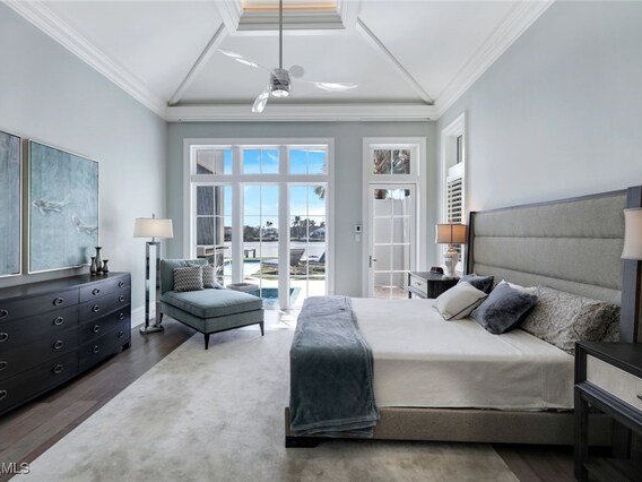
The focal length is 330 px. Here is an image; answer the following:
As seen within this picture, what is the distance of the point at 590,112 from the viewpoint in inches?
89.9

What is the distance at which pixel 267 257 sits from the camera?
5.41 metres

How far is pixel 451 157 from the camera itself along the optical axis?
16.2 ft

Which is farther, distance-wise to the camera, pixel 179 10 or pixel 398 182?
pixel 398 182

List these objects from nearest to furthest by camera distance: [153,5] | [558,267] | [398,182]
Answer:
[558,267]
[153,5]
[398,182]

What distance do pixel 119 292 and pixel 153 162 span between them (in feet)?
7.57

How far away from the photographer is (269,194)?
17.6ft

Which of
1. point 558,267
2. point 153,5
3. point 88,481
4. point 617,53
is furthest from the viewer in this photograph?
point 153,5

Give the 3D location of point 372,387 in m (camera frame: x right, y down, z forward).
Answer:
(0.30, 0.85, 1.91)

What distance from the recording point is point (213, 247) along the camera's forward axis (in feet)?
17.7

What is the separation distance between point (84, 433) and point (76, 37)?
360 cm

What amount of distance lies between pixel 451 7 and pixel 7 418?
5144 millimetres

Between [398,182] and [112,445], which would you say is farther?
[398,182]

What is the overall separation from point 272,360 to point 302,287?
85.4 inches

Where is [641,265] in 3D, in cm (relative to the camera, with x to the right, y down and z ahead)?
(173, 13, 182)

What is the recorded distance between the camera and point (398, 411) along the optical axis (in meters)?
1.94

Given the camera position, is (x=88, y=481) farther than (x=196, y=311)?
No

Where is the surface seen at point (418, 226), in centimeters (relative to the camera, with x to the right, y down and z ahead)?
(156, -23, 530)

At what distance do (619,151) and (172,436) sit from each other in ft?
10.9

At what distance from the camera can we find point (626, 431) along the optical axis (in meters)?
1.73

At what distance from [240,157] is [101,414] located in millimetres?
4001

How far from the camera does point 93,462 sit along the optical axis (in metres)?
1.82

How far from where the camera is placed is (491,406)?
1.92m
